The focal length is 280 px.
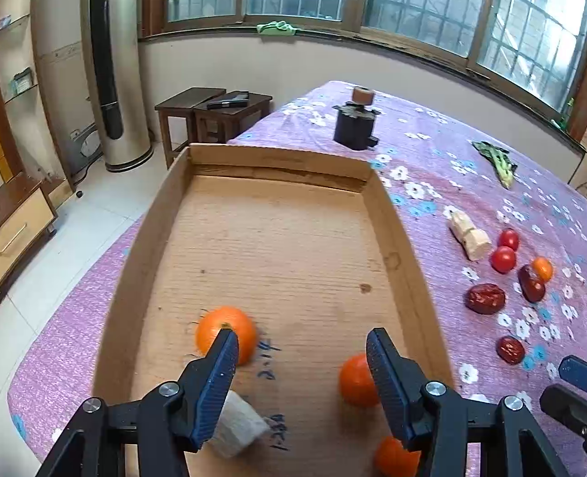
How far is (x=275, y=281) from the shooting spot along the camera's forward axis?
0.209 metres

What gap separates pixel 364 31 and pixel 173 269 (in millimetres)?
1481

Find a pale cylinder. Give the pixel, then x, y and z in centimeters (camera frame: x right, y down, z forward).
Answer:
(238,425), at (-2.7, 8.8, 11.0)

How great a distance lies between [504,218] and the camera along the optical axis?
29.7 cm

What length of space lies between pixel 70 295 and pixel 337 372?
0.746 feet

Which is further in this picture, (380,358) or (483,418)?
(380,358)

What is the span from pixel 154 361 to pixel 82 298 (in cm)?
9.6

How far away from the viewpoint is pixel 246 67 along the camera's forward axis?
133.1 cm

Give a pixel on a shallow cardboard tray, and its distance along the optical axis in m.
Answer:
(388,218), 0.254 m

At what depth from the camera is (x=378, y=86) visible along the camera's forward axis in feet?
3.869

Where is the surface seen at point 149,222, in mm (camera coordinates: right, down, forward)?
(-109, -14, 193)

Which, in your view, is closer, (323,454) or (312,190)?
(323,454)

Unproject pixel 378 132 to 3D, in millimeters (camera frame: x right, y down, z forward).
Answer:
(149, -191, 461)

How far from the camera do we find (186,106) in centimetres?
122.7

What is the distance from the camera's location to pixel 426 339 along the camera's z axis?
0.559 ft

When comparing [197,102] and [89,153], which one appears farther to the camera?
[89,153]

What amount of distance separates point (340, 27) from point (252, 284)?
1.482 meters

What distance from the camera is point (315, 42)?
113.5cm

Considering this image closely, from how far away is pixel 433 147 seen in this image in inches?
17.92
